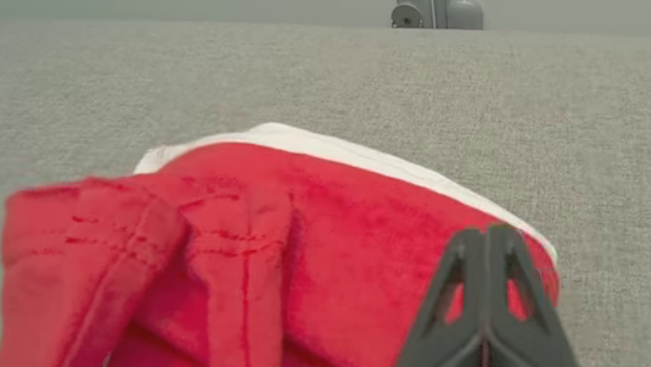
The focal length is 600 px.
[request] depth of the spot at pixel (21, 234)
Answer in a sentence.
[reply] I'd estimate 15.5 centimetres.
[request] Of the spot at pixel (274, 162) and the garment at (196, 348), which sits deeper in the scene? Answer in a sentence.
[reply] The spot at pixel (274, 162) is farther.
[request] How far is the spot at pixel (202, 361) from where the picture was taken? Tell me briefly.
[reply] About 13.9 centimetres.
[request] Give me the direct distance from the spot at pixel (377, 252) to the spot at pixel (202, 361). Tell me briefly.
[reply] 4.5 centimetres or so.
[request] From this vantage point, how far off is the spot at pixel (192, 300)? Answer in a sentence.
[reply] It's 14.6 centimetres away.
